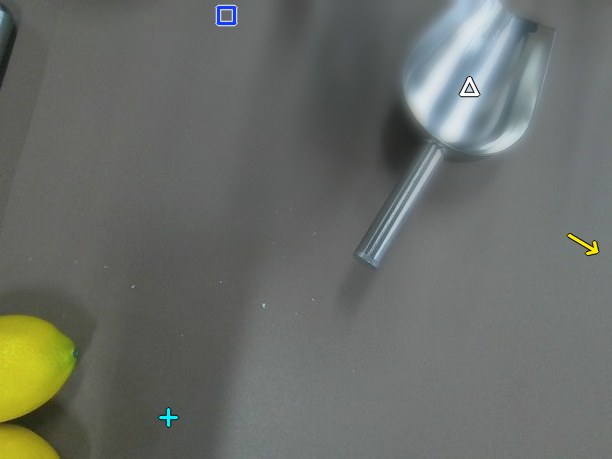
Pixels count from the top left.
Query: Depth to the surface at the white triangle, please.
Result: 31.9 cm.
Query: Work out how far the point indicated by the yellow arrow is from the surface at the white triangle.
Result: 16.6 cm.
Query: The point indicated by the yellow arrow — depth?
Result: 34.7 cm.
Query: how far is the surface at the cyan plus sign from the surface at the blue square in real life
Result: 30.7 cm.
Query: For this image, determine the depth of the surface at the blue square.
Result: 34.2 cm.
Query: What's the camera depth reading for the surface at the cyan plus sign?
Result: 32.6 cm.
